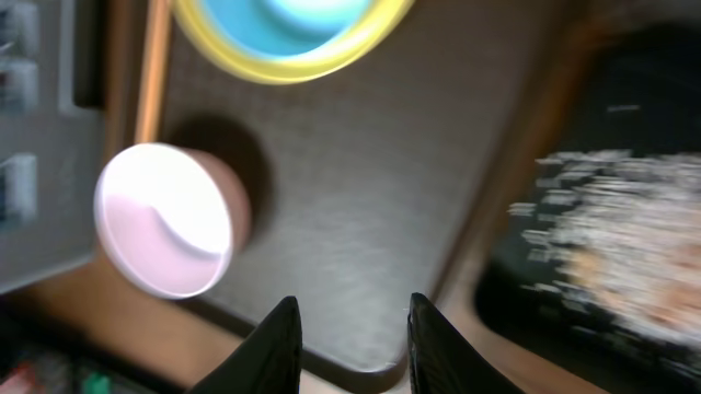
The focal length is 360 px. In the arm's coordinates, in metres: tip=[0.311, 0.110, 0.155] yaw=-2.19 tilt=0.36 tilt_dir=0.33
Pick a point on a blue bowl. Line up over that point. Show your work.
Blue bowl: at (278, 29)
Where the gripper would land: (417, 194)
Gap right in the image ≈ -0.097 m
Gap up in the image ≈ 0.112 m
Image right, in the arm's axes = (cos(yaw), sin(yaw)) = (cos(-2.19), sin(-2.19)) = (-0.580, -0.814)
Image up, in the arm's axes = (-sin(yaw), cos(yaw)) = (0.814, -0.580)
Move = gap right × image right + gap up × image up = -0.097 × (-0.580, -0.814) + 0.112 × (0.814, -0.580) = (0.147, 0.014) m
Target = tip + move = (0.311, 0.110) + (0.147, 0.014) = (0.458, 0.124) m
Length of the move = √(0.147² + 0.014²) = 0.148 m
Lined up before moving (within 0.02 m)? 0.148 ≥ 0.02, so no
